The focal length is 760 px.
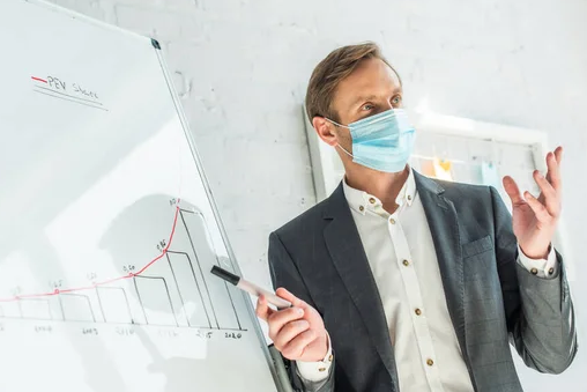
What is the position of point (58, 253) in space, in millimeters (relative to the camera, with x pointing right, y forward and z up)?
(-304, 972, -75)

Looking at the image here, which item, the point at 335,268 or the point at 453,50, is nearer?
the point at 335,268

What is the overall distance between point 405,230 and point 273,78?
1.94 ft

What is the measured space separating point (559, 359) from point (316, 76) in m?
0.65

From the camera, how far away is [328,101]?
139cm

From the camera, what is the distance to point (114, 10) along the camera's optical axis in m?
1.53

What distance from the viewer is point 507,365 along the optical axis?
1.22m

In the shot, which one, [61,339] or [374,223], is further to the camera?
[374,223]

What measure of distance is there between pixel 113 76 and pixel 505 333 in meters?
0.76

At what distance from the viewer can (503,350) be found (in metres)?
1.23

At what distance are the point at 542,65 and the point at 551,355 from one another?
147 cm

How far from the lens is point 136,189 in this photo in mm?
1119

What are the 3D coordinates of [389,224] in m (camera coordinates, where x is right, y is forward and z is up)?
(0.17, 1.31, -0.05)

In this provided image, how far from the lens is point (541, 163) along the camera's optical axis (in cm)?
229

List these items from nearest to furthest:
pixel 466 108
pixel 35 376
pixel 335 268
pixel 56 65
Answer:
pixel 35 376 → pixel 56 65 → pixel 335 268 → pixel 466 108

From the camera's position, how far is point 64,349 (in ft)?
3.03

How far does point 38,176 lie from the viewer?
0.99 metres

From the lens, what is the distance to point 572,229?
234 cm

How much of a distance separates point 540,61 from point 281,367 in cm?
168

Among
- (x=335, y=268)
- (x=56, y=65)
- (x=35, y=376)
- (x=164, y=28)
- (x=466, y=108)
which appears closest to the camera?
(x=35, y=376)

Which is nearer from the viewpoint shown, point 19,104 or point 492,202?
point 19,104

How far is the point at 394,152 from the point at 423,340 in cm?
33

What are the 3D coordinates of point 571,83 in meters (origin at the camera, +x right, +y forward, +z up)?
(0.93, 2.55, 0.38)
